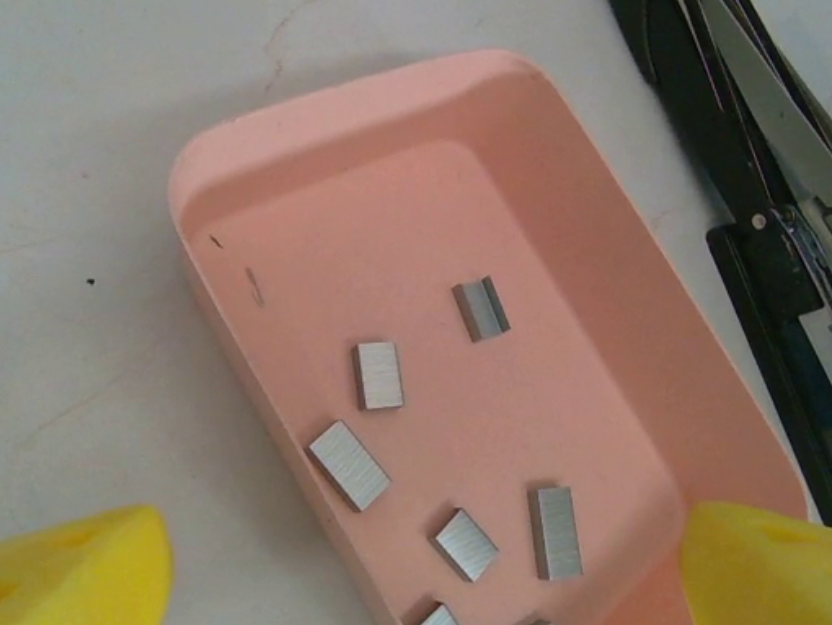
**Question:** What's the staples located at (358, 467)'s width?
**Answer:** 13 millimeters

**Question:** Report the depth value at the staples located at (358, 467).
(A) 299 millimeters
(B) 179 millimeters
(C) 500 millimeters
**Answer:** B

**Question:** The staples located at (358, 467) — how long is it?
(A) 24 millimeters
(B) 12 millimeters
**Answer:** A

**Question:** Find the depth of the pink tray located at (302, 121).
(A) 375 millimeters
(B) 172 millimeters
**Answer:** B

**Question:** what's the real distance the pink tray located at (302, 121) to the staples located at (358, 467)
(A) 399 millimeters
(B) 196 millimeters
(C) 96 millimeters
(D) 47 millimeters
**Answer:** C

